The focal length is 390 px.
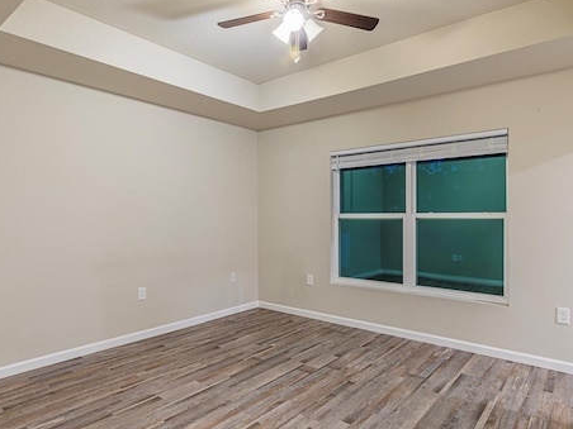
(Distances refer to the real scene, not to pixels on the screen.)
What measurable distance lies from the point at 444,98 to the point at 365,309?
2.20 m

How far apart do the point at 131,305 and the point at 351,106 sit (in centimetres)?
290

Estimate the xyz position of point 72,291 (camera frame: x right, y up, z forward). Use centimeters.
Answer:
(-179, -65, 329)

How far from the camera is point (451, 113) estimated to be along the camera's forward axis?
3.51 m

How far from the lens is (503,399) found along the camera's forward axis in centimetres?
253

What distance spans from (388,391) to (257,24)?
2759 mm

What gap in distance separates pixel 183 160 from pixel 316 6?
2174mm

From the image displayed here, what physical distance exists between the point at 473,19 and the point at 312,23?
1.22 m

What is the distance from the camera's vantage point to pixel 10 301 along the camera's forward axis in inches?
116

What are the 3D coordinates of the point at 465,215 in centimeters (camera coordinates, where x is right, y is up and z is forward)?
(162, -1, 352)

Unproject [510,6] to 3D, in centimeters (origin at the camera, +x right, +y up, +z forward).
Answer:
(152, 141, 264)

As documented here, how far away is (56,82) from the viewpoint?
3.19 metres

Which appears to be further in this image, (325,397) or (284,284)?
(284,284)

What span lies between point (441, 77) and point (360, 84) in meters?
0.66

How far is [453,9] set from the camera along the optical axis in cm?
267

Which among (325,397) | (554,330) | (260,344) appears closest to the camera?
(325,397)

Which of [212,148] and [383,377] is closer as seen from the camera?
[383,377]

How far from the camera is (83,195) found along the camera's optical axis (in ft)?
11.0

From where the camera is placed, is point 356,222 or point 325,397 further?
point 356,222

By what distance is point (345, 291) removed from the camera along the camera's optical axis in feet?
13.9

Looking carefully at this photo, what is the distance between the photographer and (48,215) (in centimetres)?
315

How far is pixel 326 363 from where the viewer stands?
10.3 feet

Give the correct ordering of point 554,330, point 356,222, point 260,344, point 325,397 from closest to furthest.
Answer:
point 325,397 < point 554,330 < point 260,344 < point 356,222
